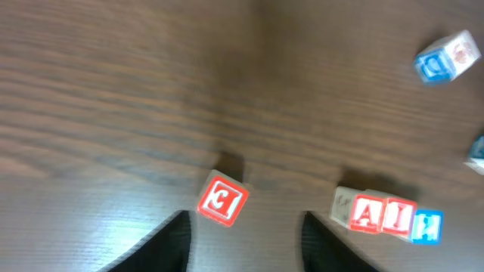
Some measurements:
From where this photo was taken, how far away is the blue-lettered block at [429, 218]? Roughly is fine. Reply in plain English. Answer: The camera is 215 millimeters from the blue-lettered block at [429, 218].
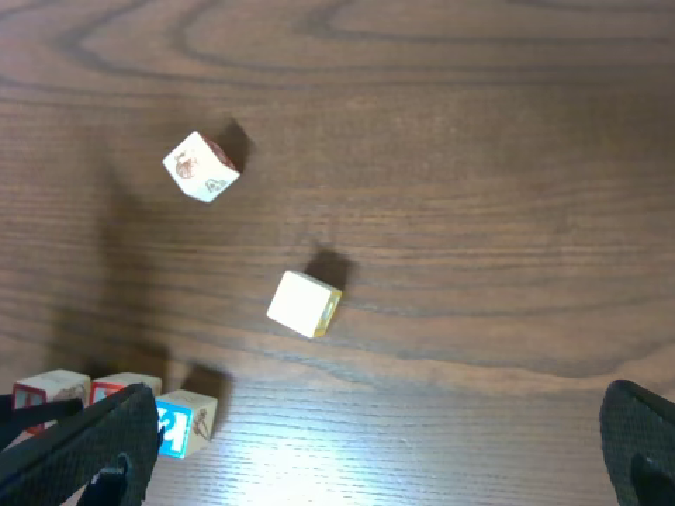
From where this photo was taken, how far away is the blue-lettered block at [187, 408]? Roughly is fine. Reply in plain English. Answer: The camera is 270 millimeters from the blue-lettered block at [187, 408].
